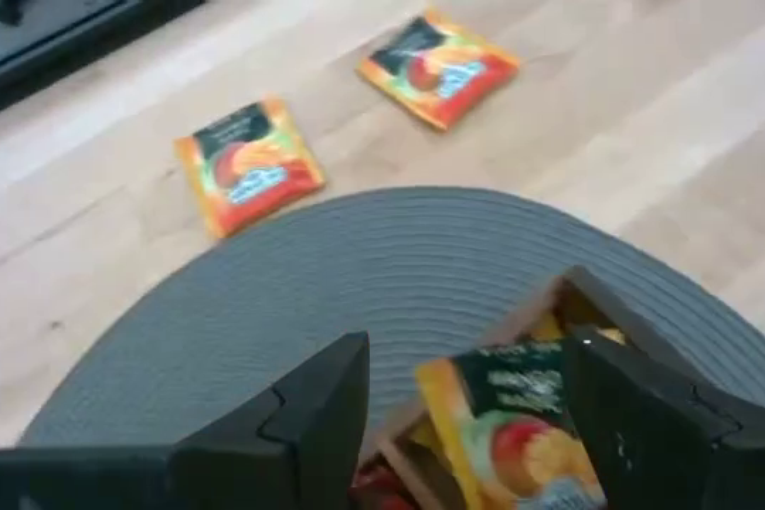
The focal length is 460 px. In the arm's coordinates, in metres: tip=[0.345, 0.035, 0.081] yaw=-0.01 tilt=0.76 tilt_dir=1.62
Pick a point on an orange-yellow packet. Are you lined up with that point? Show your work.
Orange-yellow packet: pixel (252, 170)
Spot straight below the gripper: (458, 369)
Gap right in the picture ≈ -0.108 m
Gap up in the picture ≈ 0.121 m
Picture right, in the arm's axes = (cos(yaw), sin(yaw)) = (cos(-0.01), sin(-0.01)) = (1.000, -0.010)
Picture up, in the arm's axes = (-sin(yaw), cos(yaw)) = (0.010, 1.000)
Move = gap right · picture right + gap up · picture up = -0.108 · (1.000, -0.010) + 0.121 · (0.010, 1.000) = (-0.107, 0.122) m
Target = tip + move = (0.345, 0.035) + (-0.107, 0.122) = (0.238, 0.157) m
Distance to move = √((-0.107)² + 0.122²) = 0.162 m
Lined up (within 0.02 m)? 0.162 ≥ 0.02, so no
